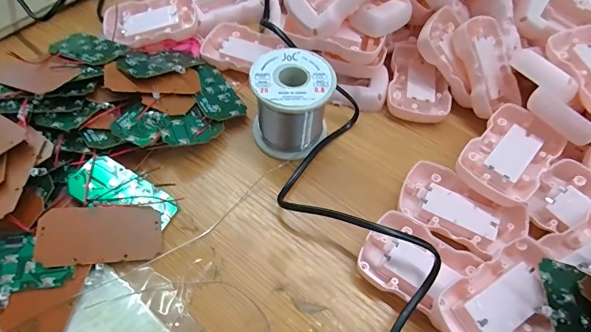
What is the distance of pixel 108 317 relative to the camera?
232mm

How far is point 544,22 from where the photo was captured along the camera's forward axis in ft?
1.086

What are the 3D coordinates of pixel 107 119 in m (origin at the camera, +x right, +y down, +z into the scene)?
(-0.150, -0.038, 0.300)

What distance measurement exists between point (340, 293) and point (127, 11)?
0.331 m

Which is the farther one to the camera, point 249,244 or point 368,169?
point 368,169

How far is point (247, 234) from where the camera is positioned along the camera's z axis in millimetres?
271

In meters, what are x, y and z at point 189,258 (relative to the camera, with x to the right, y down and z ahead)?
(-0.073, 0.064, 0.258)

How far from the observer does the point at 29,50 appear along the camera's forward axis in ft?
1.216

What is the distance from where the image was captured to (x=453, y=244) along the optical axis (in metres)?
0.258

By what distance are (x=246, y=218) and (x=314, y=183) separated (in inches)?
2.40

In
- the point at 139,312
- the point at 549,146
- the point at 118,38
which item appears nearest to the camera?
the point at 139,312

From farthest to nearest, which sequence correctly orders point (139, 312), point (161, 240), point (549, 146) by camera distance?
point (549, 146) → point (161, 240) → point (139, 312)

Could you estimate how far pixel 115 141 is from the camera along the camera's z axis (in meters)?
0.288

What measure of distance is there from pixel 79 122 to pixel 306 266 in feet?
0.672

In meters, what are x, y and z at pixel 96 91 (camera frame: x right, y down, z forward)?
(-0.164, -0.061, 0.308)

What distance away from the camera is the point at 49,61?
1.076 feet

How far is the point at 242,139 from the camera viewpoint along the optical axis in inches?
12.85

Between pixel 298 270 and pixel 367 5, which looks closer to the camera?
pixel 298 270

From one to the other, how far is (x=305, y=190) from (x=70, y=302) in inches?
6.79

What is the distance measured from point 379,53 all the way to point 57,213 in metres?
0.275

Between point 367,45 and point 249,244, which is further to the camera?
point 367,45

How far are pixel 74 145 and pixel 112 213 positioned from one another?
7.0 centimetres

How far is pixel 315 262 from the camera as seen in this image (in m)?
0.263
